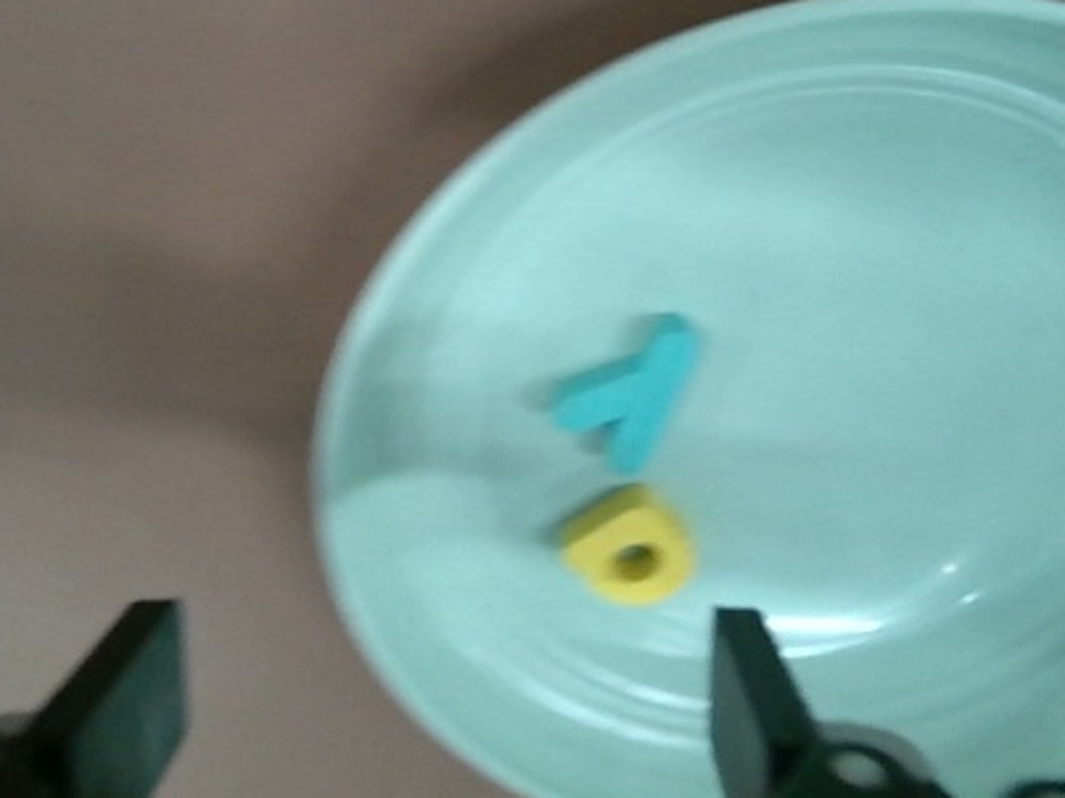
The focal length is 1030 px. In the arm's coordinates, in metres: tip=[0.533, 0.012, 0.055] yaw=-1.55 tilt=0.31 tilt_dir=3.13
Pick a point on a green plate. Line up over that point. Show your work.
Green plate: at (1010, 270)
Spot straight below the gripper: (468, 454)
Offset right in the image ≈ 0.105 m
Offset up in the image ≈ 0.041 m
Image right, in the arm's axes = (cos(yaw), sin(yaw)) = (cos(-1.55), sin(-1.55)) = (0.021, -1.000)
Image up, in the arm's axes = (-sin(yaw), cos(yaw)) = (1.000, 0.021)
Move = offset right · image right + offset up · image up = 0.105 · (0.021, -1.000) + 0.041 · (1.000, 0.021) = (0.043, -0.104) m
Goal = tip + move = (0.533, 0.012) + (0.043, -0.104) = (0.576, -0.092) m
Distance to move = √(0.043² + (-0.104)²) = 0.113 m
Already lined up (within 0.02 m)? 0.113 ≥ 0.02, so no
